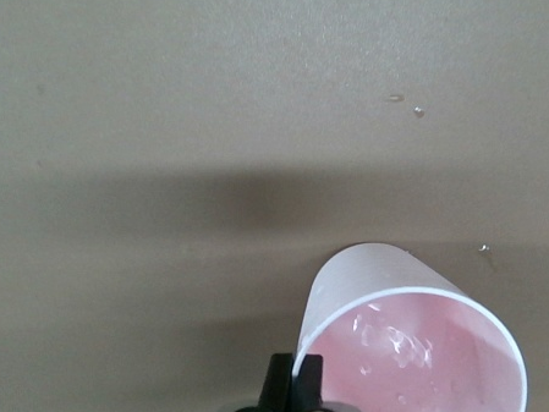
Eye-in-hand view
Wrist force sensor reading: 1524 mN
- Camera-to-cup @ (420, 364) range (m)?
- About 0.202 m from the camera.
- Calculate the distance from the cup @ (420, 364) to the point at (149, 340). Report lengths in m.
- 0.127 m or so.
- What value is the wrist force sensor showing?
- 1524 mN
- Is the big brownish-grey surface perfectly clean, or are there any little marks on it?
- It is mostly smooth and plain, with a few small shiny, droplet-like spots on it.
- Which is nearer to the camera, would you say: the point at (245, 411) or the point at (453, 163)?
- Closer: the point at (245, 411)
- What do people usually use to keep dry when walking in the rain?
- An umbrella or raincoat
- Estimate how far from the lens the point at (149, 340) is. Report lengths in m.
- The point at (149, 340) sits about 0.234 m away.
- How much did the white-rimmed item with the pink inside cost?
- The photo doesn't show its price, so I can't tell.
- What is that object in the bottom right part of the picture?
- A cup
